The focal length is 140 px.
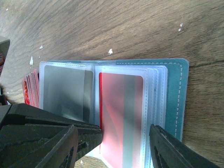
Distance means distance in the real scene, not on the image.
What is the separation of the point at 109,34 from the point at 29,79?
6.65 inches

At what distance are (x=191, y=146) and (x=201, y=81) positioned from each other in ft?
0.149

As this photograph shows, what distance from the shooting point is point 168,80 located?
0.096 meters

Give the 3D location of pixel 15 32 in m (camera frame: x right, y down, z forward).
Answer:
(-0.198, -0.105, 0.279)

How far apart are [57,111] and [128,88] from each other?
85 mm

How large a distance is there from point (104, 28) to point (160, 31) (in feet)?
0.189

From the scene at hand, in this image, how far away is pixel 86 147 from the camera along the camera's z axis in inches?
4.84

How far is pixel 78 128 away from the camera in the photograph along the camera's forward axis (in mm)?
119

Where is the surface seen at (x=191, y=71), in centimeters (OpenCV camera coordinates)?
(5.4, -0.9, 9.1)

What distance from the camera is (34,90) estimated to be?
21.4 centimetres

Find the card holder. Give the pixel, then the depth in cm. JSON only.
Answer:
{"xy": [174, 98], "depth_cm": 9.4}

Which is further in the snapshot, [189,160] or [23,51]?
[23,51]

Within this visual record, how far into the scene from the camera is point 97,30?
0.462 ft

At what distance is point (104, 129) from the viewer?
127 mm

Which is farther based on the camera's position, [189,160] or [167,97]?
[167,97]

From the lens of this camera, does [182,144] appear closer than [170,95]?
Yes

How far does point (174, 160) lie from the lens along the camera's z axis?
0.208 feet

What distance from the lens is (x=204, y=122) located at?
8.8 centimetres
